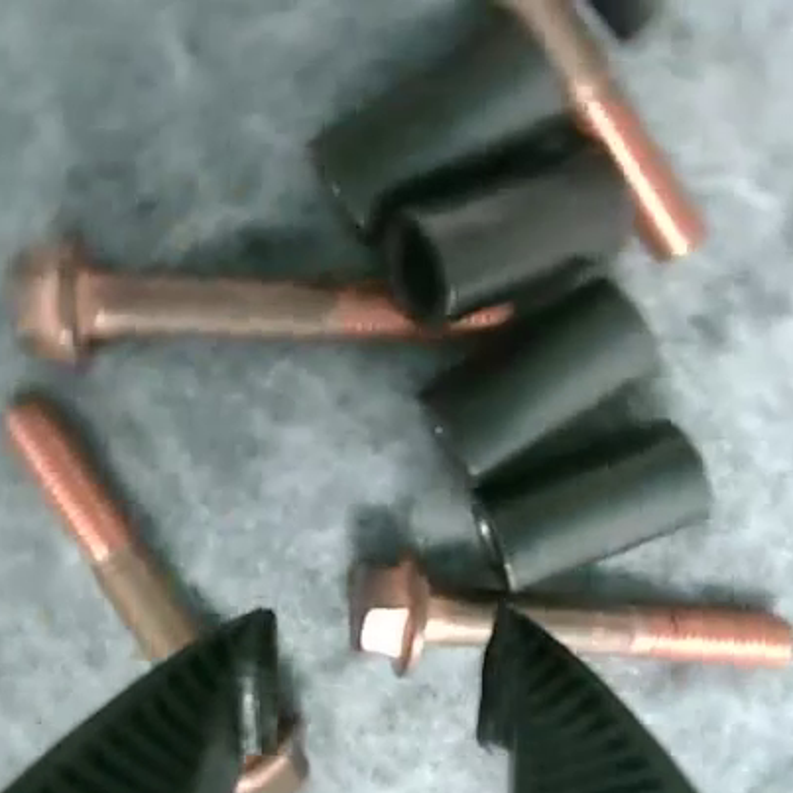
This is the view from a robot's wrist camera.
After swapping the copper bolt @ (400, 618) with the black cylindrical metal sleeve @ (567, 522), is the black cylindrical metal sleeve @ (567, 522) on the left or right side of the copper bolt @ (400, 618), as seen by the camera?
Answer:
left
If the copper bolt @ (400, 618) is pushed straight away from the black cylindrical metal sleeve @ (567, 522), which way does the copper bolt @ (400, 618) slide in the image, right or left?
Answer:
left
